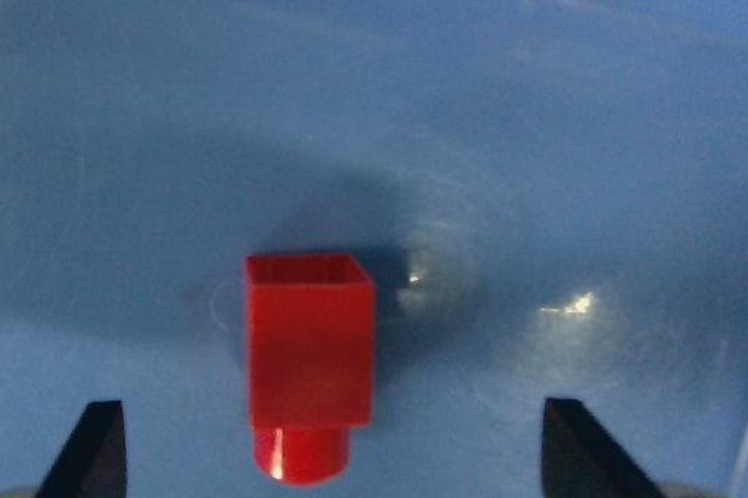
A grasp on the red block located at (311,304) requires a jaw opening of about 32 mm.
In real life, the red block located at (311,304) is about 60 mm long.
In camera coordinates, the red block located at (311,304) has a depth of 173 mm.
